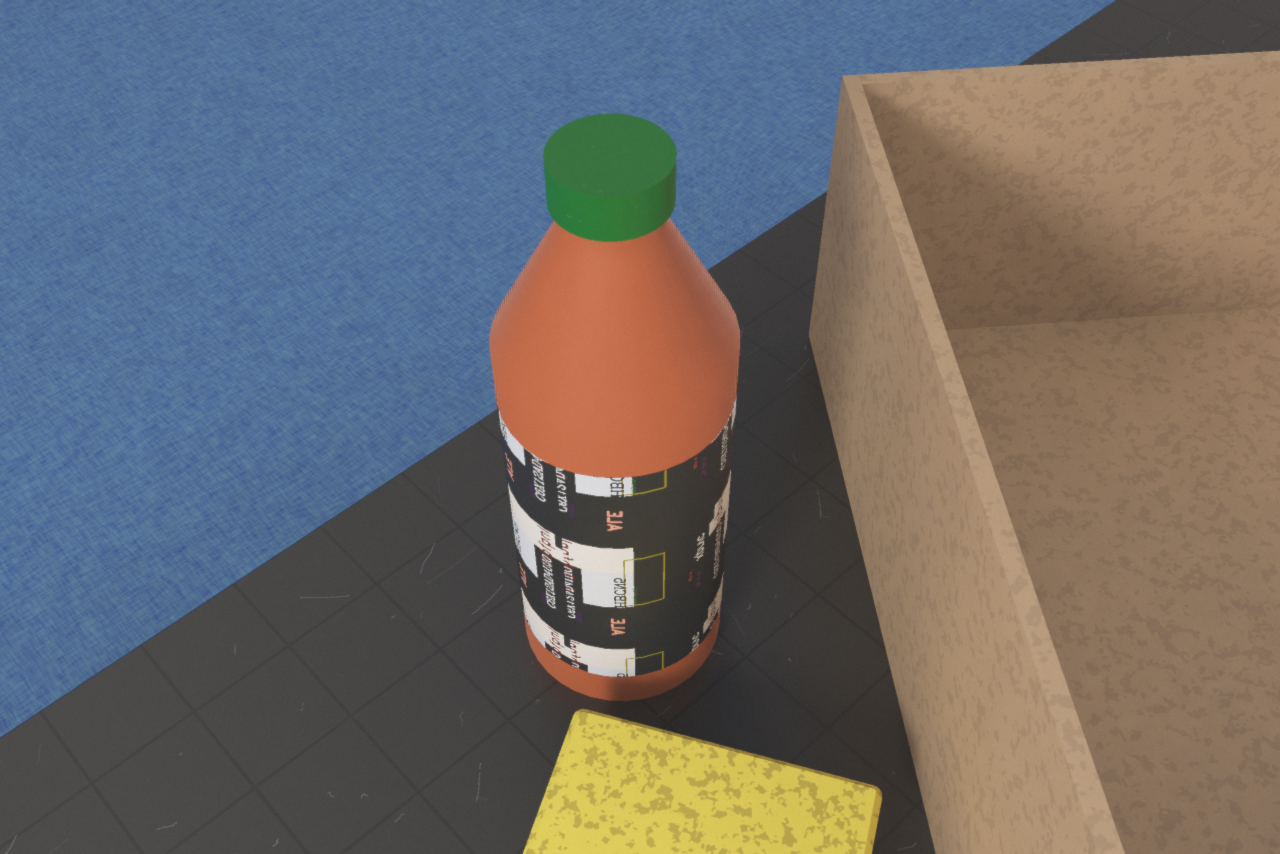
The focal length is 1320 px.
**Question:** How much distance lies between the bottle seen at x=617, y=419 and the spot at pixel x=228, y=310, point to point? Answer in a sentence.
**Answer:** From the bottle seen at x=617, y=419 to the spot at pixel x=228, y=310 it is 49.6in.

**Question:** Give me the range from the camera to the spot at pixel x=228, y=310. Answer in a sentence.
**Answer:** The photo places the spot at pixel x=228, y=310 at a depth of 58.4in.

**Question:** In this picture, how far from the camera is the bottle seen at x=617, y=419? Answer in a sentence.
**Answer:** The range from the camera to the bottle seen at x=617, y=419 is 12.5in.

**Question:** Looking at this photo, what's the depth of the spot at pixel x=1242, y=695? Answer in a sentence.
**Answer:** The spot at pixel x=1242, y=695 has a depth from the camera of 16.3in.

**Question:** How far is the spot at pixel x=241, y=293 from me, looking through this camera? Answer in a sentence.
**Answer:** The distance between the lens and the spot at pixel x=241, y=293 is 59.1in.

**Question:** Determine whether the spot at pixel x=476, y=326 is positioned farther from the camera than the spot at pixel x=1259, y=809. Return a boolean.
**Answer:** true

